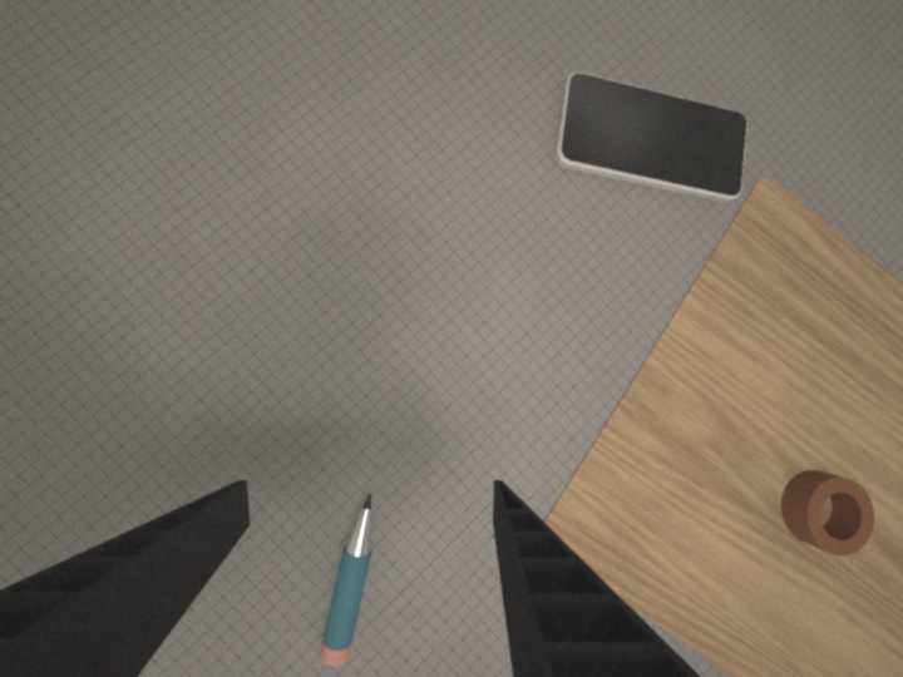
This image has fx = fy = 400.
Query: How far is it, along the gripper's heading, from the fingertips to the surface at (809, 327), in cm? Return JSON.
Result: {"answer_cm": 17.0}
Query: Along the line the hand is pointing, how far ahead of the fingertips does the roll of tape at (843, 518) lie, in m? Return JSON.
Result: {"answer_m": 0.138}
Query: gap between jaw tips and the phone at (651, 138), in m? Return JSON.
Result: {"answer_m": 0.302}
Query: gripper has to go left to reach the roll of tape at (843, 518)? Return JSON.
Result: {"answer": false}
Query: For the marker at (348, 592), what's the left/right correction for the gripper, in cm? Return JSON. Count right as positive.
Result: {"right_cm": -3.3}
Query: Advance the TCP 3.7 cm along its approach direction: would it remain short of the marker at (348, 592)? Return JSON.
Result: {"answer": true}
